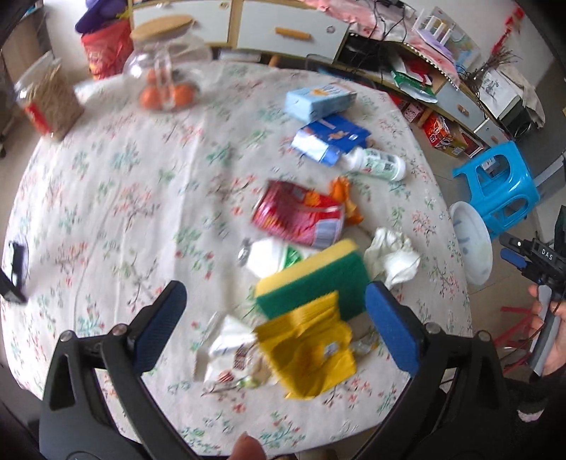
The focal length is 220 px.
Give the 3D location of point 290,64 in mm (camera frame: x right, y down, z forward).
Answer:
(63, -631, 704)

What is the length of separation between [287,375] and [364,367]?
0.376ft

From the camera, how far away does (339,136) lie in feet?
0.85

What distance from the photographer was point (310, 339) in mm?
137

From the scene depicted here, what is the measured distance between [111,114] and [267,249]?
31.7 centimetres

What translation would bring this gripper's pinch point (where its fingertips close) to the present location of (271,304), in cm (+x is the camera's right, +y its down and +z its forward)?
(-0.2, 2.4, 1.9)

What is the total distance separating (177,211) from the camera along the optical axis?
20.5 cm

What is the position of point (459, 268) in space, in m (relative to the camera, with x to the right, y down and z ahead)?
(0.307, 0.076, 0.258)

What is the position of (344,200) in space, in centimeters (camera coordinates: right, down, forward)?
(7.9, -2.5, 23.8)

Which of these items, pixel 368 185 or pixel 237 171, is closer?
pixel 237 171

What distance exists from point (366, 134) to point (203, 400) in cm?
36.5

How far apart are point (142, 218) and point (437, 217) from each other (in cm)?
41.4

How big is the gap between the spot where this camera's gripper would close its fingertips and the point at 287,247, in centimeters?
5.7

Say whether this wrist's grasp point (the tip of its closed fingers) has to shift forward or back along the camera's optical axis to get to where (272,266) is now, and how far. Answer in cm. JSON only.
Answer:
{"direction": "forward", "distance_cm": 4.7}

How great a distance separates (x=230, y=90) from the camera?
29.1 centimetres

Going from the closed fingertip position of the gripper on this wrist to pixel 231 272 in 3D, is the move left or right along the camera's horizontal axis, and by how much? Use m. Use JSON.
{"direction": "left", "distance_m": 0.040}

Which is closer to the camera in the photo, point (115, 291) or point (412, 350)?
point (412, 350)

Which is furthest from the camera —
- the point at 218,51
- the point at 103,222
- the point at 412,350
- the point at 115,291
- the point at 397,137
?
the point at 218,51

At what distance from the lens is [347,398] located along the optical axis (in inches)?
6.43

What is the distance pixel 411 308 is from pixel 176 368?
0.27 m

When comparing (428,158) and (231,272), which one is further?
(428,158)

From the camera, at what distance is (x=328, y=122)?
278 millimetres

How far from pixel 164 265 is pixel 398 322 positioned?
19.0cm

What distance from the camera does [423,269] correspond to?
242mm

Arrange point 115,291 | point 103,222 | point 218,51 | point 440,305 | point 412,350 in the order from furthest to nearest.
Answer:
point 218,51
point 440,305
point 103,222
point 115,291
point 412,350

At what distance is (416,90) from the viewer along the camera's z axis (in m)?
0.68

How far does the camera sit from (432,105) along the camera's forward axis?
75.7cm
